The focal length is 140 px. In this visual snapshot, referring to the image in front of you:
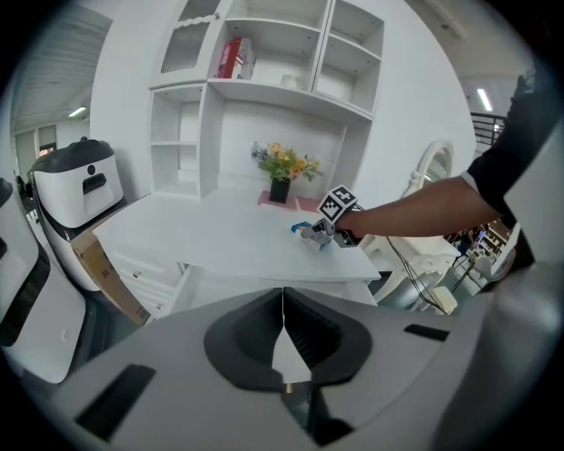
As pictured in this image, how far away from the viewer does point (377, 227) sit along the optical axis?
0.284 metres

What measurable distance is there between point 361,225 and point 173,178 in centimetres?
96.5

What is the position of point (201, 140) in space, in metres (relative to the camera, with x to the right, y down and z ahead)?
(-0.338, -0.357, 0.469)

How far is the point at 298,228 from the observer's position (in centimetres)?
50.9

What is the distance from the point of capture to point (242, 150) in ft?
2.324

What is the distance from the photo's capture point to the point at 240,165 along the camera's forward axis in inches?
29.58

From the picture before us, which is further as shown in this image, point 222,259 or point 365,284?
point 365,284

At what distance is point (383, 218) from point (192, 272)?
506mm

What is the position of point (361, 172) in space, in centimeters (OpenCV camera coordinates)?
(52.4, -34.6, 79.0)

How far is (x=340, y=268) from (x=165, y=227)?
584 millimetres

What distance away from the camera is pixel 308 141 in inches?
27.53

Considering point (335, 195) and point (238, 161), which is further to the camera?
point (238, 161)

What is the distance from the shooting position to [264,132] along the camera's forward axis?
66.8 centimetres

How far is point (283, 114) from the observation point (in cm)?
62.1

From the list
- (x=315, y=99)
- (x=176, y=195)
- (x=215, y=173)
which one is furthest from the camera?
(x=215, y=173)

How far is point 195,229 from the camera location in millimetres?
412

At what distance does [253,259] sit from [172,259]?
0.225 m

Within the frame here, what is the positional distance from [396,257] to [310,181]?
0.826 metres

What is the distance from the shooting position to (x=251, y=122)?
63.5 cm

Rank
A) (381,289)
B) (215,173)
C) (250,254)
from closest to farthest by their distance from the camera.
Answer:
(250,254) < (215,173) < (381,289)

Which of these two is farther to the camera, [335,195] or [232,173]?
[232,173]

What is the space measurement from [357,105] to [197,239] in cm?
93.4

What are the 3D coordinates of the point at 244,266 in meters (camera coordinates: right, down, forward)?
(-0.095, 0.105, 0.336)
